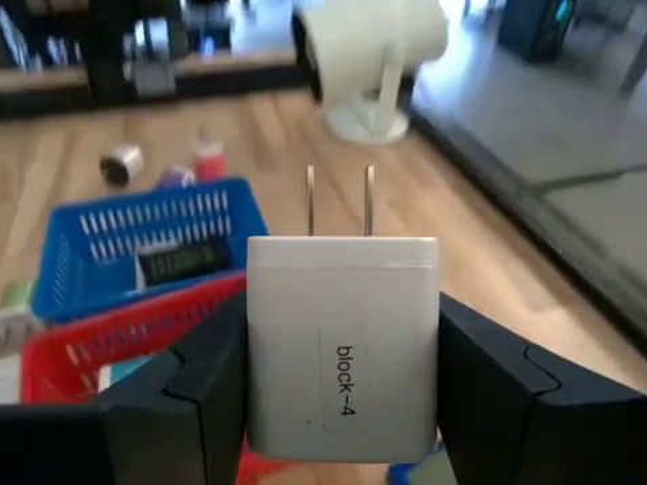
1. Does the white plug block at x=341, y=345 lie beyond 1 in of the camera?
yes
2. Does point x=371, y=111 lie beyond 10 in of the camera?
yes
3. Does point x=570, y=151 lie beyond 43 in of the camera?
yes
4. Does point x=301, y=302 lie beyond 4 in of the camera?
no
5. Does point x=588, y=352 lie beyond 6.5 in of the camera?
yes
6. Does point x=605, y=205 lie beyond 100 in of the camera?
no
